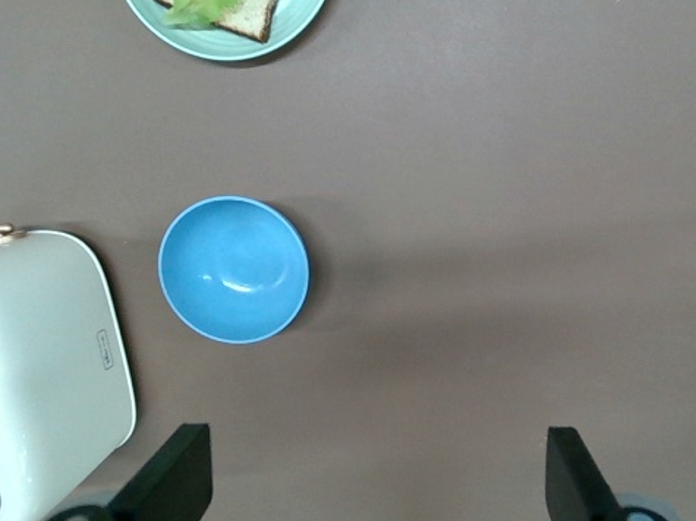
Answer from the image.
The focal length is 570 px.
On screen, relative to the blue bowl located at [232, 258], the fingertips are lower.
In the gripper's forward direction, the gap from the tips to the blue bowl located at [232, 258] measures 38.0 centimetres.
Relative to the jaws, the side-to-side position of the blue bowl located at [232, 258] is 16.8 centimetres left.
